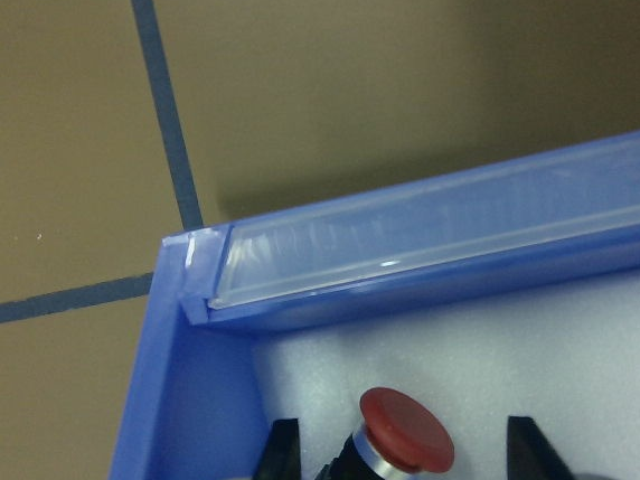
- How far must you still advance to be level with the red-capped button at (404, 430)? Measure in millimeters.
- 16 millimeters
